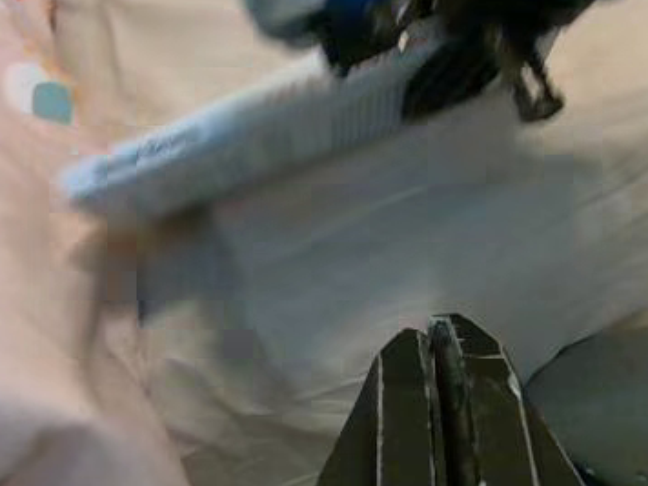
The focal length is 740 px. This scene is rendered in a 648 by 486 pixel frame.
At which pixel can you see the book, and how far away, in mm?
(266, 137), 301 mm

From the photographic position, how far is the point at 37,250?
309mm

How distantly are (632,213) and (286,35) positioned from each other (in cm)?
18.1

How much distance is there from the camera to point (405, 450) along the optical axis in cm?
7.6

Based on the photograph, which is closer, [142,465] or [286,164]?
[142,465]

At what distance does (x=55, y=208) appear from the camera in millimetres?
343

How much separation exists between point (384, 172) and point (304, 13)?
133 millimetres

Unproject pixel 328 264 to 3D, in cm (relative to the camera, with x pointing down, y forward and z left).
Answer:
(0.9, 31.7, -0.2)

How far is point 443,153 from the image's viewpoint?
32.7 centimetres

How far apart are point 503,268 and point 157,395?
15.6 centimetres

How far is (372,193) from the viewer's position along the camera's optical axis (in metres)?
0.324

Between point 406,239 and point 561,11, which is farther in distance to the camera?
point 406,239

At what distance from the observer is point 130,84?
469mm

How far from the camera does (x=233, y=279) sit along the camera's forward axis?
32.4cm

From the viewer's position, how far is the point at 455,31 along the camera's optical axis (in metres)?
0.249

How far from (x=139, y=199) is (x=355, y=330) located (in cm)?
10.5

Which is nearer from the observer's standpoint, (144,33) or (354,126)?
(354,126)

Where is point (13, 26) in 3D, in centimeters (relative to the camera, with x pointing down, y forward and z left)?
(-12.9, 46.3, 18.4)
